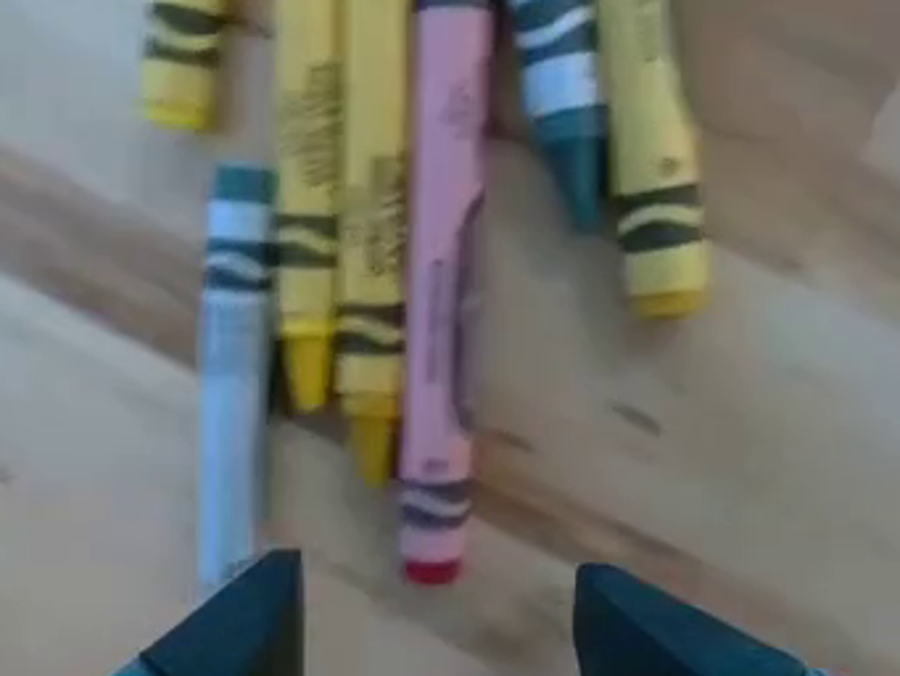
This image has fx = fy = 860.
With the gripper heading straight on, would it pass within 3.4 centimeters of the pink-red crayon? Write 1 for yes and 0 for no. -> 1
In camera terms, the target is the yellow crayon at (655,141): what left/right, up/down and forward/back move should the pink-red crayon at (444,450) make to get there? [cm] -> right 2.1 centimeters, then up 3.3 centimeters, then back 1.8 centimeters
